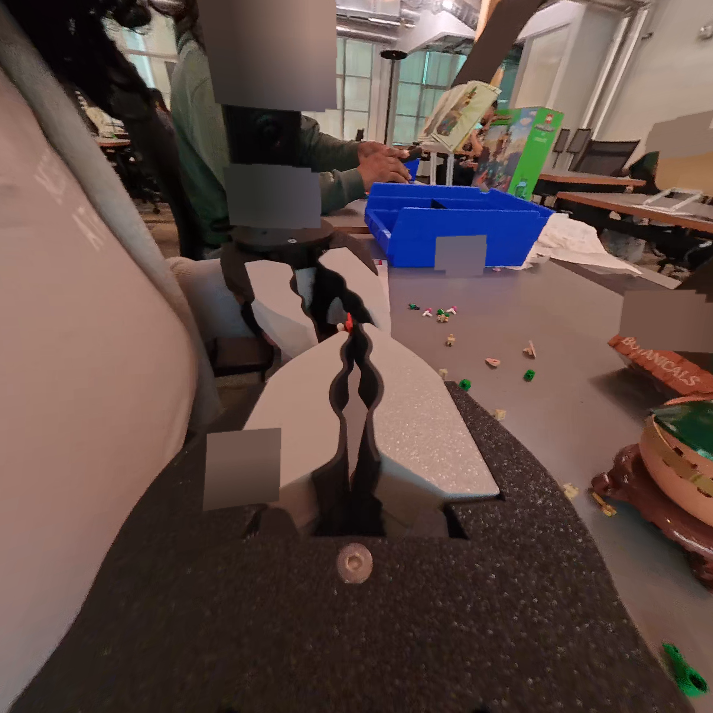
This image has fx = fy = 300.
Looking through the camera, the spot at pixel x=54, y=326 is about 11.4 cm away.
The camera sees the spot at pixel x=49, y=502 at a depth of 9.3 cm.
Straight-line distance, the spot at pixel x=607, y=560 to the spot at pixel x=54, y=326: 29.8 cm.
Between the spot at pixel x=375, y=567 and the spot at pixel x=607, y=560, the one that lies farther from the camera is the spot at pixel x=607, y=560.
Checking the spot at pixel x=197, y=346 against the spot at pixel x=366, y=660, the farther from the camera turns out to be the spot at pixel x=197, y=346.
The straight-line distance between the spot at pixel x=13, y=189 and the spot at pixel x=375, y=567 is 18.5 cm.
